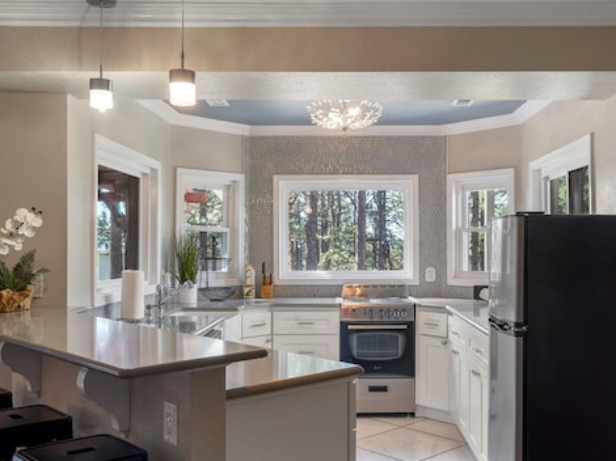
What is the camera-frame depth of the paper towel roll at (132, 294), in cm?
324.0
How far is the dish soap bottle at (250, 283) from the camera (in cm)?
510.9
